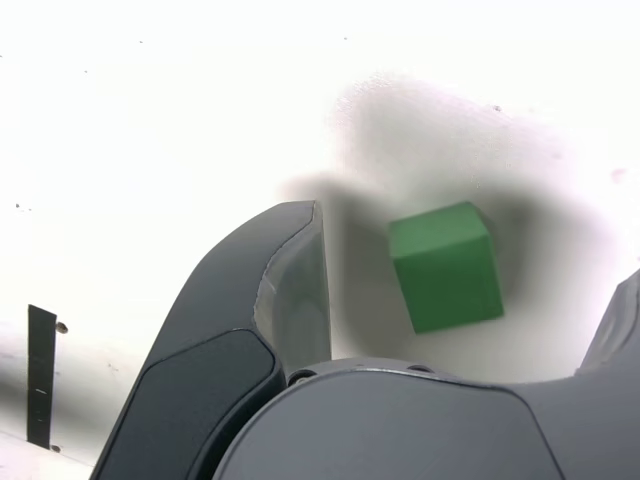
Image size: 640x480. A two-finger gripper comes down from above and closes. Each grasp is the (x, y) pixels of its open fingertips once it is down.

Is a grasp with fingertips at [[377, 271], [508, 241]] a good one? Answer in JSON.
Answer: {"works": true}

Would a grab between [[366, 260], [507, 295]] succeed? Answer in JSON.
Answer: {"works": true}

